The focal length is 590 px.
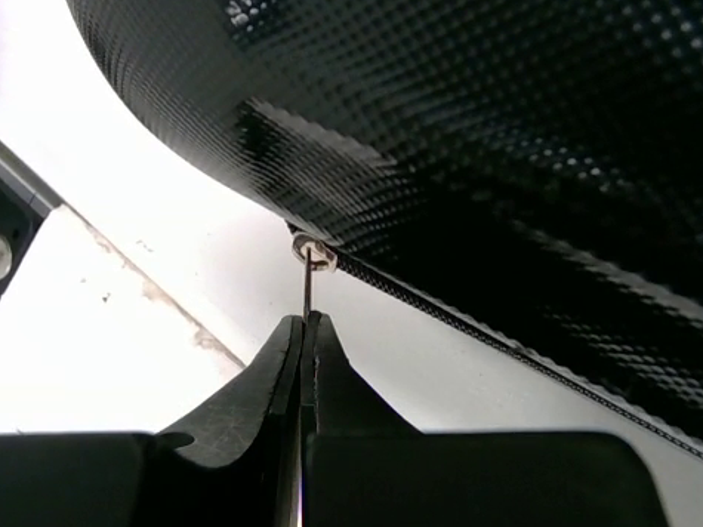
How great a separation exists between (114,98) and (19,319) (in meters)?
0.145

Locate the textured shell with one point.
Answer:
[518,70]

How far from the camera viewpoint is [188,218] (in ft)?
1.014

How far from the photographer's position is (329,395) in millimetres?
92

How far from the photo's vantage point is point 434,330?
261 millimetres

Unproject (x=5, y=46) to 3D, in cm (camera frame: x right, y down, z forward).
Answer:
(-22.6, -14.1, 36.7)

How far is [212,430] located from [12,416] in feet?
1.086

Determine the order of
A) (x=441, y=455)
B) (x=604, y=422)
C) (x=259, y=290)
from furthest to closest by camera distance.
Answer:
(x=259, y=290) > (x=604, y=422) > (x=441, y=455)

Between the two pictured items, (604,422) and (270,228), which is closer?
(604,422)

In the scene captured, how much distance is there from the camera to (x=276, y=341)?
4.79 inches

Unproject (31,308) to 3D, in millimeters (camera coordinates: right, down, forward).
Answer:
(-192, 27, 343)

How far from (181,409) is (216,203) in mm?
109

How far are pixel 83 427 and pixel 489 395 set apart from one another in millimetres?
224

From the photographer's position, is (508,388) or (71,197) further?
(71,197)

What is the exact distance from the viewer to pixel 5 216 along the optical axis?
1.161ft

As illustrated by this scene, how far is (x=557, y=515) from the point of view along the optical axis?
0.031m

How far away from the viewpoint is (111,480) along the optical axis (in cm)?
3.2

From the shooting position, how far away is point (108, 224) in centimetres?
32.8
